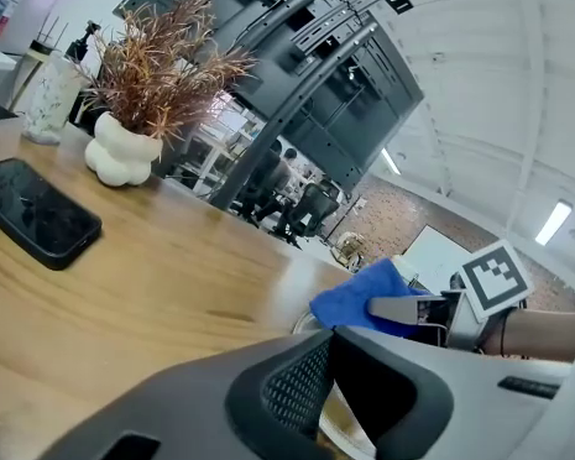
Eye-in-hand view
Looking at the cloth at (361, 294) and pixel (256, 327), the camera sits closer to pixel (256, 327).
In the depth comparison of pixel (207, 136) and pixel (353, 230), the closer one is pixel (207, 136).
Comparing pixel (268, 174) and pixel (283, 386), the more distant object is pixel (268, 174).
Pixel (343, 341) is at a depth of 3.4 inches.
